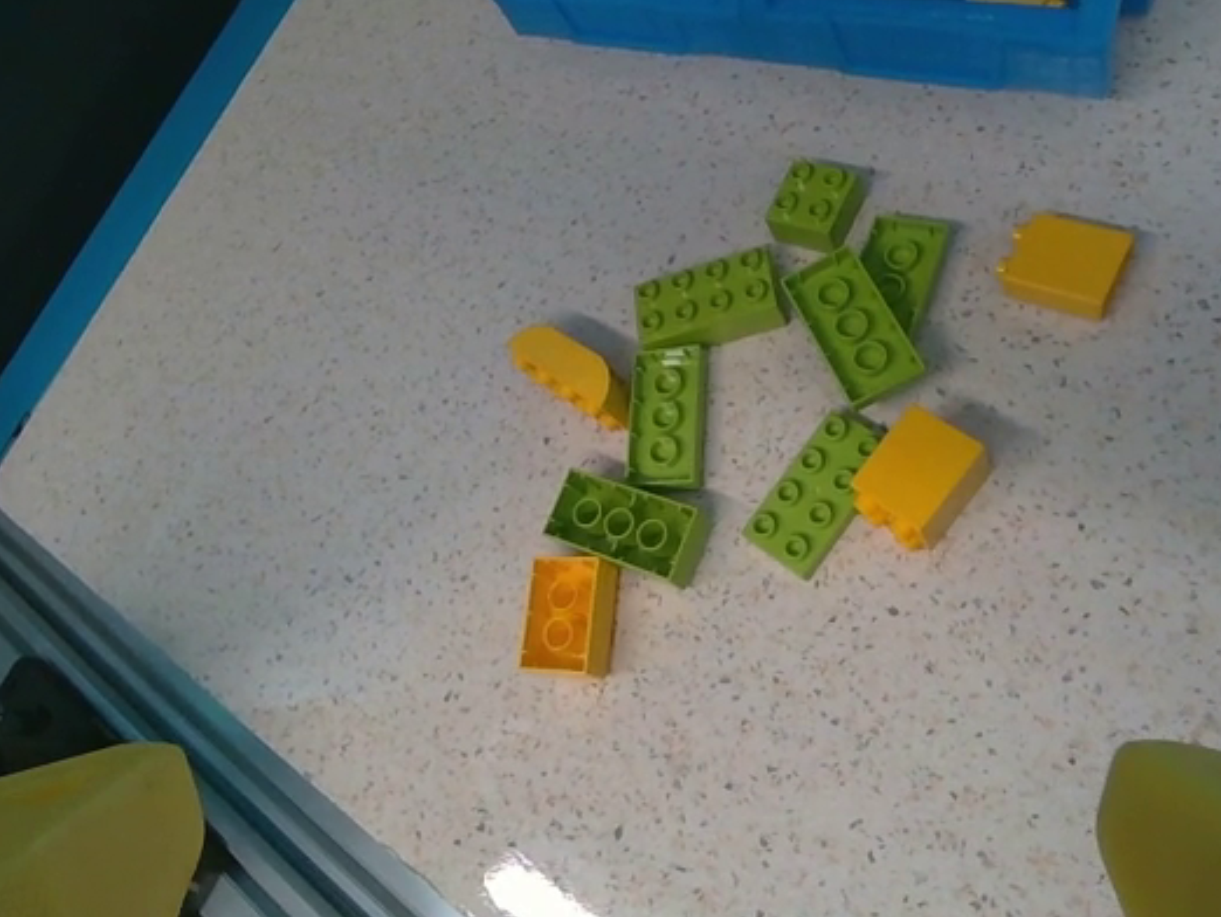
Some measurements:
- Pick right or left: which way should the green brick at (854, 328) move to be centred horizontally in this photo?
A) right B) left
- B)
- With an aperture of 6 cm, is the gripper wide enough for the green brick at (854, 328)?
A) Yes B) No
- A)
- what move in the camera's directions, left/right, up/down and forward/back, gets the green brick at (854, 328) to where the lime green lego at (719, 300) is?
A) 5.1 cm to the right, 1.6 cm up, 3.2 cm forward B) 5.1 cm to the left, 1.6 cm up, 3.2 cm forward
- B)
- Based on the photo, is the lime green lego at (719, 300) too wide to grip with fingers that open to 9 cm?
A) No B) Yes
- A)
